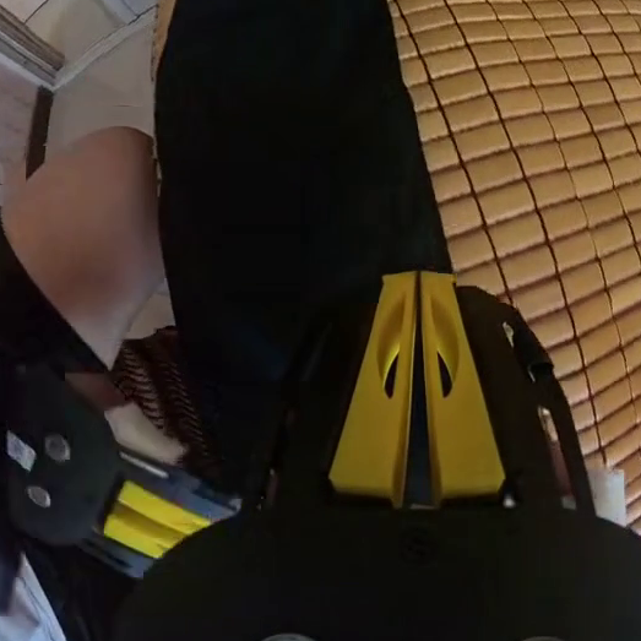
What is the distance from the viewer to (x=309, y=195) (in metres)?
0.23

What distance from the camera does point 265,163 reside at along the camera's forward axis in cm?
24.1

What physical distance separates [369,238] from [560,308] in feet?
0.48

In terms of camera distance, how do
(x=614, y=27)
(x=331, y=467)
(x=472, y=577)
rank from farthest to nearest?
(x=614, y=27) > (x=331, y=467) > (x=472, y=577)

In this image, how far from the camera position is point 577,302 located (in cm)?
19.9

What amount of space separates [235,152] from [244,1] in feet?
0.53

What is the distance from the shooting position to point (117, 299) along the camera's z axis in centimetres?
31.5

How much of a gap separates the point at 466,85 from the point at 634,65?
185 millimetres

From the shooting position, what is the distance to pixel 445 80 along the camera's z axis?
0.691 ft

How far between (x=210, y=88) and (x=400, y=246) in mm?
211

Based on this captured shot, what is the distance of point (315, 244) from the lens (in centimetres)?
23.5

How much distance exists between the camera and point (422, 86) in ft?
0.71

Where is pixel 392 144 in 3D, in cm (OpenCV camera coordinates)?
(4.6, -12.3, 21.8)

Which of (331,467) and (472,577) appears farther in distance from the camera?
(331,467)

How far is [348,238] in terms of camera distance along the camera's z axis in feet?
0.75

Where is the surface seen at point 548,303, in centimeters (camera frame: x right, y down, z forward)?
(15.6, -0.9, 20.4)

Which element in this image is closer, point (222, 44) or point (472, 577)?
point (472, 577)

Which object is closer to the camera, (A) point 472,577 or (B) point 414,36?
(A) point 472,577

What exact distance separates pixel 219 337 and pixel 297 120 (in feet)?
0.56

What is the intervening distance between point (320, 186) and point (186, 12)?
0.26 meters

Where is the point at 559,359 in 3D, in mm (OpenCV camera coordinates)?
(166, 33, 205)

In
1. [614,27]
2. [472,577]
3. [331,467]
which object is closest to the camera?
[472,577]

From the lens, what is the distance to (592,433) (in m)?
0.20
